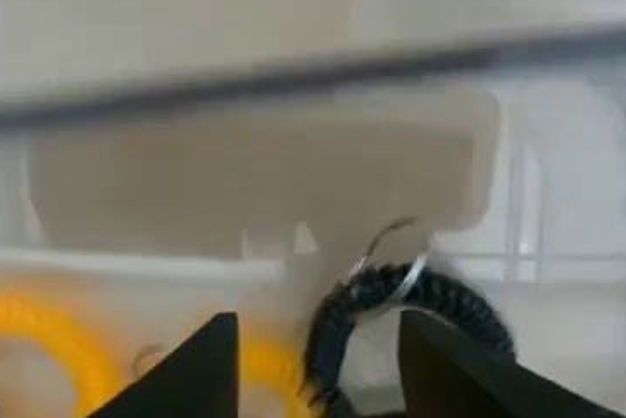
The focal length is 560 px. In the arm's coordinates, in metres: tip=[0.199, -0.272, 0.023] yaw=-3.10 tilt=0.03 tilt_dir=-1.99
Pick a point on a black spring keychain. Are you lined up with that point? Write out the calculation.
Black spring keychain: at (392, 284)
Going straight down, the gripper lands at: (316, 274)
Error right in the image ~ 0.019 m
Error up in the image ~ -0.003 m
Image right, in the arm's axes = (cos(yaw), sin(yaw)) = (cos(-3.10), sin(-3.10)) = (-0.999, -0.042)
Image up, in the arm's axes = (-sin(yaw), cos(yaw)) = (0.042, -0.999)
Move = error right * image right + error up * image up = 0.019 * (-0.999, -0.042) + (-0.003) * (0.042, -0.999) = (-0.019, 0.002) m
Target = tip + move = (0.199, -0.272) + (-0.019, 0.002) = (0.180, -0.270) m
Distance to move = sqrt((-0.019)**2 + 0.002**2) = 0.019 m
Lined up (within 0.02 m)? 0.019 < 0.02, so yes
